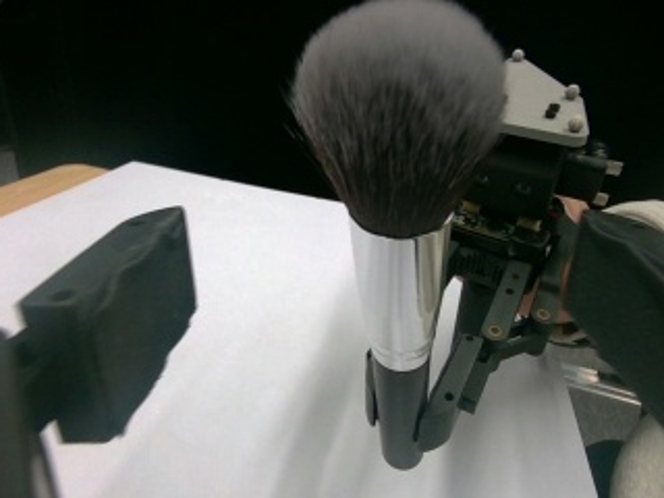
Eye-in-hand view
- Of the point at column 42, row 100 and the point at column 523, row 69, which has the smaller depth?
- The point at column 523, row 69.
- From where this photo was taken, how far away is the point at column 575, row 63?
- 696 millimeters.
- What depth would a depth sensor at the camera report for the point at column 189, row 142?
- 1108 millimeters.
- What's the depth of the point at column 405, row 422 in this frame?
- 146 millimeters.
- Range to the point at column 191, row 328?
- 321 millimeters.
